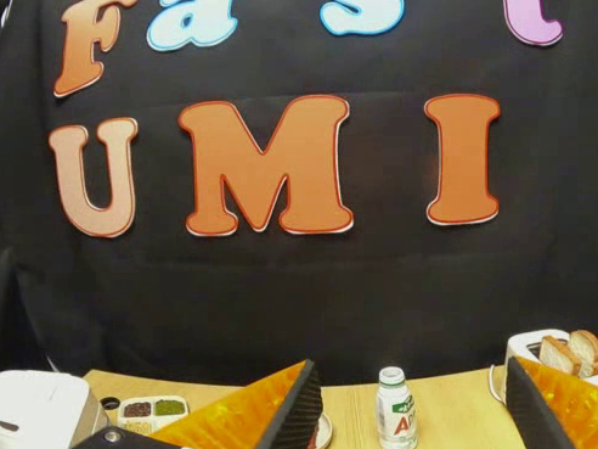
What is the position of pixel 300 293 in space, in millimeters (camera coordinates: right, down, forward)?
(0, 182, 902)

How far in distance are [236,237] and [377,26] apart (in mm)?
627

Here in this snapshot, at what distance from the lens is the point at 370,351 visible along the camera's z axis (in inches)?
36.08

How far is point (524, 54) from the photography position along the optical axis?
74.3 centimetres

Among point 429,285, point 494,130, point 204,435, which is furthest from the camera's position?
point 429,285

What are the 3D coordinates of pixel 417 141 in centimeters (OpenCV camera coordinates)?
(25.3, -20.4, 80.5)

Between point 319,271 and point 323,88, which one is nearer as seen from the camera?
point 323,88

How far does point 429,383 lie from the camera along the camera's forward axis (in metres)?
0.72

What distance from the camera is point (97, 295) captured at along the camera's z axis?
1009 millimetres

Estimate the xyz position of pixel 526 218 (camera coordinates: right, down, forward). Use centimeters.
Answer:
(53.6, -0.9, 81.9)

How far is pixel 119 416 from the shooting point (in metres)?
0.68

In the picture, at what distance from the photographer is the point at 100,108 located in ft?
2.90

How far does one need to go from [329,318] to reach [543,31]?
38.48 inches

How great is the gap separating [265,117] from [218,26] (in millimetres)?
290

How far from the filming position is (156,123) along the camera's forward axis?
867 mm

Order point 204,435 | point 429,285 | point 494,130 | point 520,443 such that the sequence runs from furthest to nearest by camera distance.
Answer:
point 429,285 → point 494,130 → point 520,443 → point 204,435

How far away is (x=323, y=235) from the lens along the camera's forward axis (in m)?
0.87

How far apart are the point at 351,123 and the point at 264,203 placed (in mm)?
274

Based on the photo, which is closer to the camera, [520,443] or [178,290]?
[520,443]

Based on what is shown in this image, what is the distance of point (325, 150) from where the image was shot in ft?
2.70

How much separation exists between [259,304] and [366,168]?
43.9 cm

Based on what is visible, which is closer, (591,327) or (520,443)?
(520,443)

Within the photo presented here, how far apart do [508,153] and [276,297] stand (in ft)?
2.18
